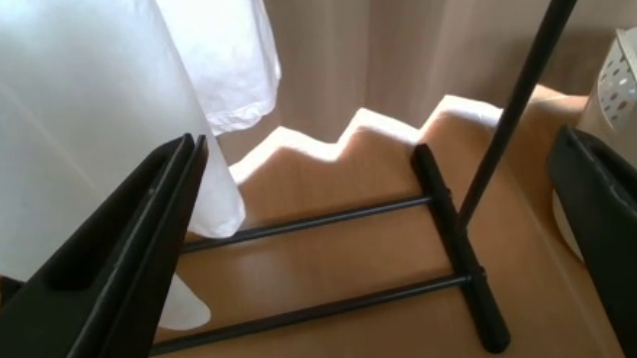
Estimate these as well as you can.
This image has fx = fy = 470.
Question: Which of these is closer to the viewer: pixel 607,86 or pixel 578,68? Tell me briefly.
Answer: Pixel 607,86 is the nearer one.

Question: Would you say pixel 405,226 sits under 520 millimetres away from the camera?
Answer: Nope

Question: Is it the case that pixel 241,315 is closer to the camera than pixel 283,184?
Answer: Yep

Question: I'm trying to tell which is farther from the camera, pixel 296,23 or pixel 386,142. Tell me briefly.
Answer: Looks like pixel 386,142.

